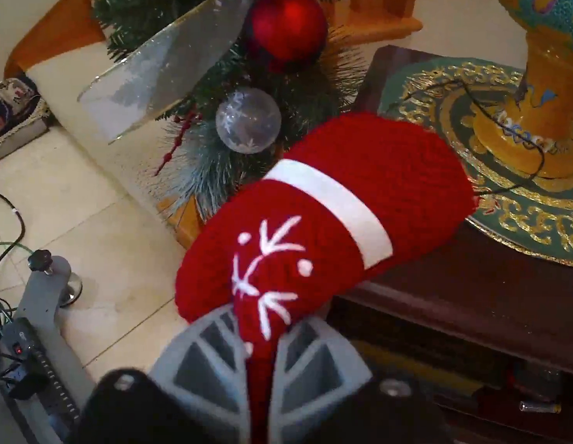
Operator: How far off is the shiny red ball at (287, 24) from whoever took this picture? Use centimeters.
Robot: 31.8 centimetres
Operator: How far off is the small red knitted mitten at (312, 231) from whoever took this picture? Use centimeters.
Robot: 9.3 centimetres
Operator: How far off is pixel (491, 185) from whoever took this picture? Use centimeters.
Robot: 26.6 centimetres
Operator: How far off is pixel (77, 37) from whoever took this picture? Use centimeters.
Robot: 145.5 centimetres
Operator: How far off is pixel (563, 170) from whoever took this picture? Use centimeters.
Robot: 27.6 centimetres
Operator: How far off is pixel (341, 424) from whoever took this picture? Use centimeters.
Robot: 6.8 centimetres
